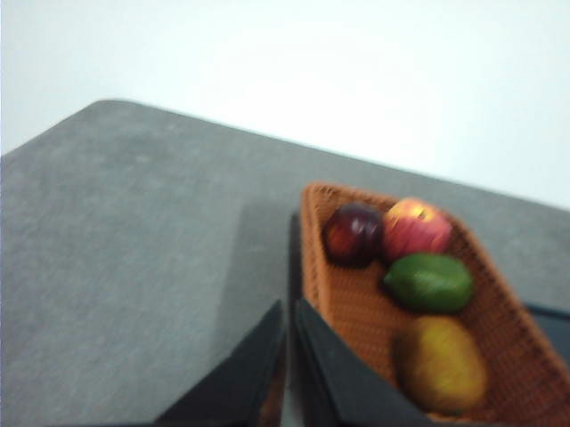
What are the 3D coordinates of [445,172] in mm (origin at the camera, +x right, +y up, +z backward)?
(296, 81, -780)

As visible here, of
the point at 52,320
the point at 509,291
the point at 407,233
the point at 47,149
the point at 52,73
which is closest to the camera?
the point at 52,320

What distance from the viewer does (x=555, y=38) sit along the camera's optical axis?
2.158 feet

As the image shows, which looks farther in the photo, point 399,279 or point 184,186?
point 184,186

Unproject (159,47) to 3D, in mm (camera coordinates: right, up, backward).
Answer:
(-213, 269, -656)

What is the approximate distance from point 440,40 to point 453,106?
0.117m

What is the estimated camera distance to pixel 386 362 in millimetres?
328

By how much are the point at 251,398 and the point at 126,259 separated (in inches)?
12.61

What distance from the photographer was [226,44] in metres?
0.656

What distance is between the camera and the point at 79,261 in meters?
0.345

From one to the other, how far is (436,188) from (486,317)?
0.409 meters

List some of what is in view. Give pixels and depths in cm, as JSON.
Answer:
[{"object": "yellowish fruit", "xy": [442, 363], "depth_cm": 27.9}, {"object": "red apple", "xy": [416, 228], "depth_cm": 40.5}, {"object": "dark purple fruit", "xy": [354, 234], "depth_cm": 39.5}, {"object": "green fruit", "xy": [427, 282], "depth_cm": 36.4}, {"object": "brown wicker basket", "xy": [352, 307], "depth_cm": 37.2}]

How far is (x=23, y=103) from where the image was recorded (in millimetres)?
689

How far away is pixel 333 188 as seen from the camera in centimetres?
46.3

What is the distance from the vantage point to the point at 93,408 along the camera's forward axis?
0.796 ft

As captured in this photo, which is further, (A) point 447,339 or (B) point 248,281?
(B) point 248,281

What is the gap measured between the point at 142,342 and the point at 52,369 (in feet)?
0.186

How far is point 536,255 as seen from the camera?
599 mm
